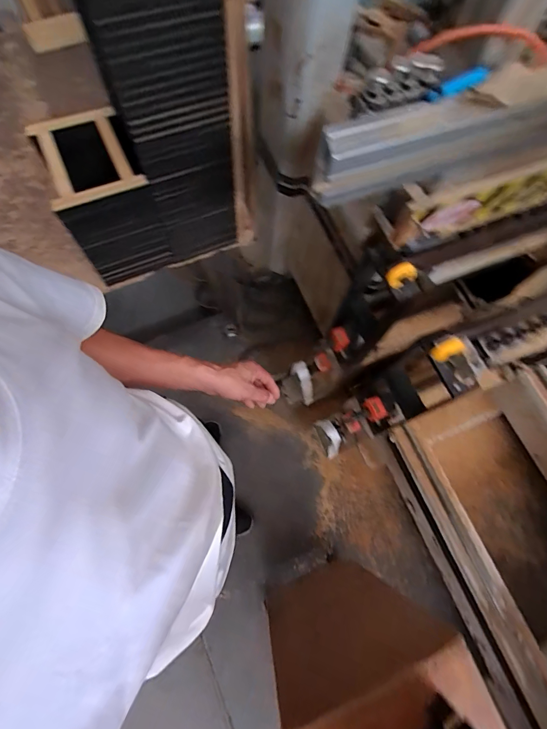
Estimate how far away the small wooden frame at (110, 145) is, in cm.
72.9
